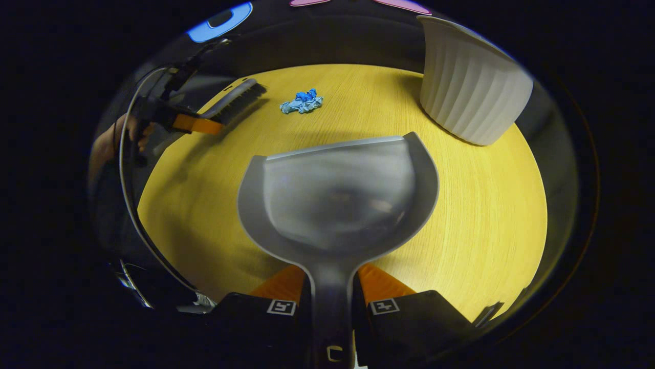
Q1. Can you tell how far the broom seen at (237, 100) is from the camera?
a) 8.9 in
b) 4.1 in
c) 19.3 in
A1. a) 8.9 in

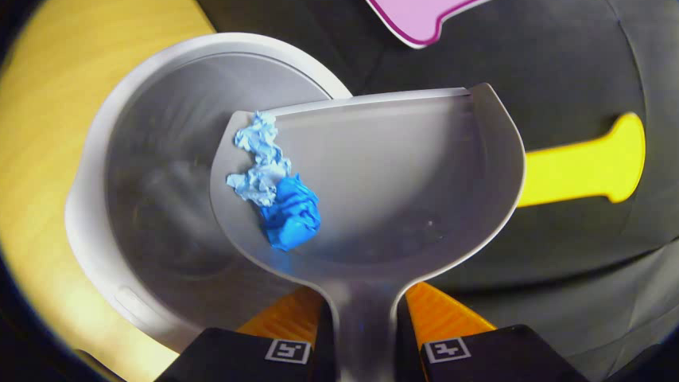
Q2. Can you tell how far the grey dustpan seen at (398, 192) is from the camera?
a) 4.4 in
b) 6.5 in
c) 2.0 in
d) 3.0 in
A2. b) 6.5 in

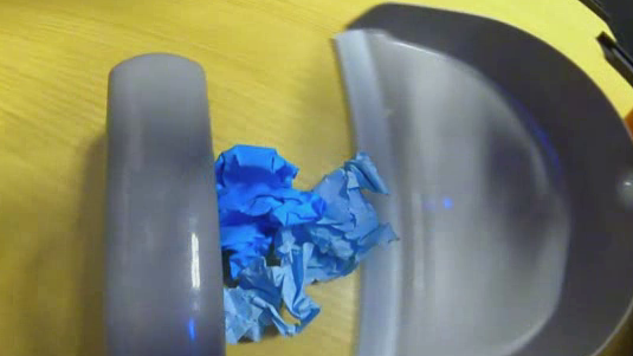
Q3. Can you tell how far the surface at (432, 185) is from the camera?
a) 7.9 in
b) 34.4 in
c) 16.4 in
A3. a) 7.9 in

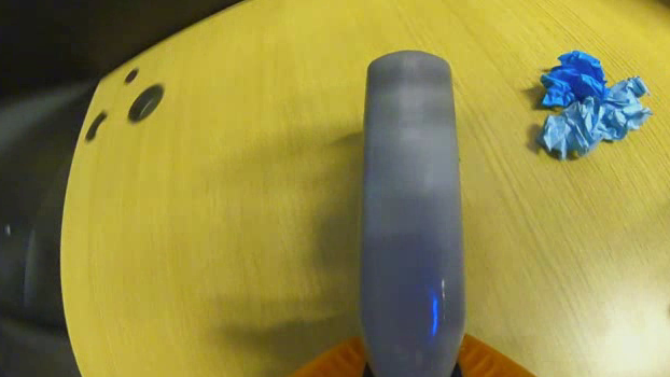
Q4. Can you tell how far the table seen at (233, 214) is from the camera?
a) 17.7 in
b) 4.4 in
c) 8.8 in
d) 2.2 in
A4. c) 8.8 in

